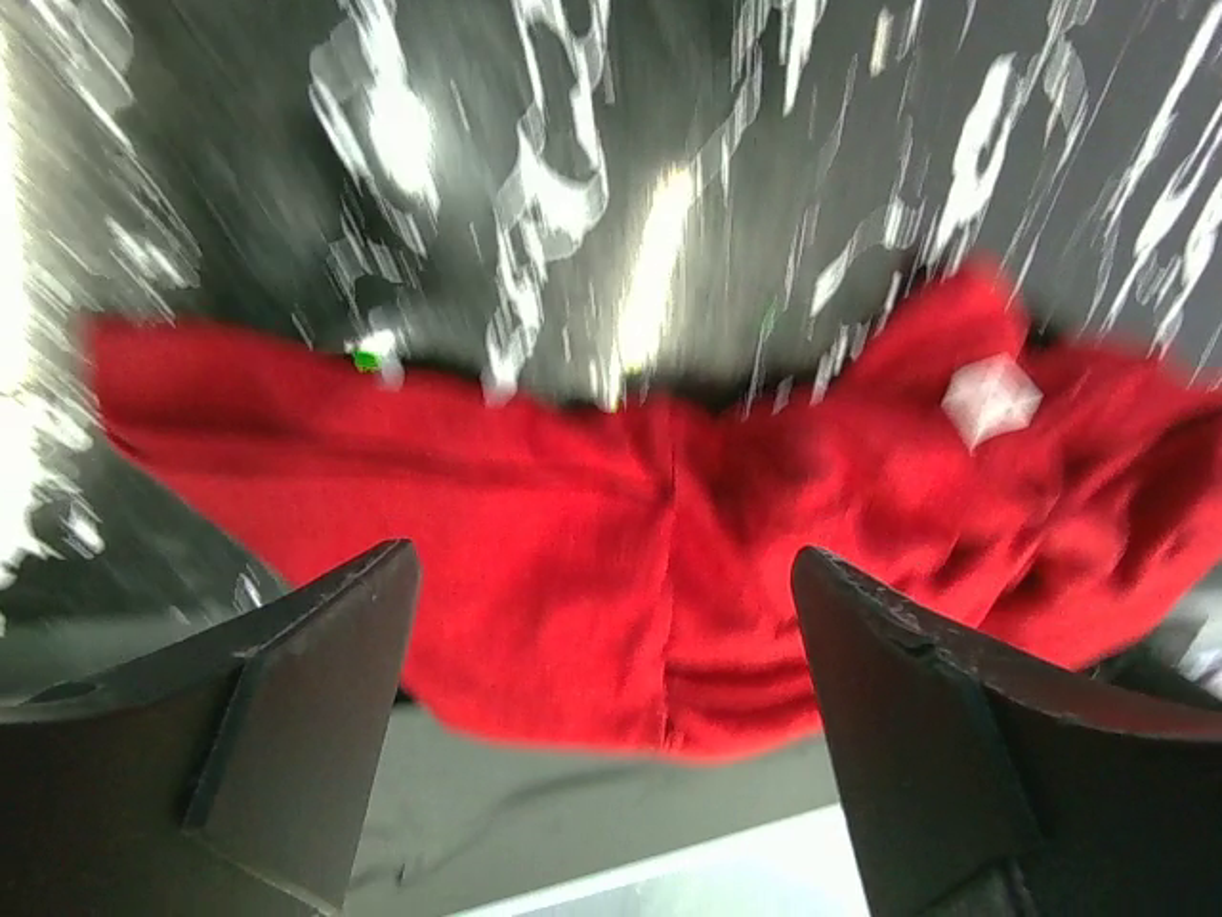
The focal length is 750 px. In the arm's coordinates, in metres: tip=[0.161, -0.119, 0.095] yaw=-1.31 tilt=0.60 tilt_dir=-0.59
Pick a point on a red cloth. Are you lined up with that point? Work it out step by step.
Red cloth: pixel (608, 553)
Spot straight below the gripper: (478, 413)
Error right in the image: about 0.037 m
Error up in the image: about -0.052 m
Image right, in the arm's axes = (cos(yaw), sin(yaw)) = (cos(-1.31), sin(-1.31)) = (0.258, -0.966)
Image up, in the arm's axes = (-sin(yaw), cos(yaw)) = (0.966, 0.258)
Move = error right * image right + error up * image up = 0.037 * (0.258, -0.966) + (-0.052) * (0.966, 0.258) = (-0.041, -0.049) m
New position = tip + move = (0.161, -0.119) + (-0.041, -0.049) = (0.120, -0.168) m
Distance to move = sqrt((-0.041)^2 + (-0.049)^2) = 0.064 m
Lined up (within 0.02 m)? 0.064 >= 0.02, so no
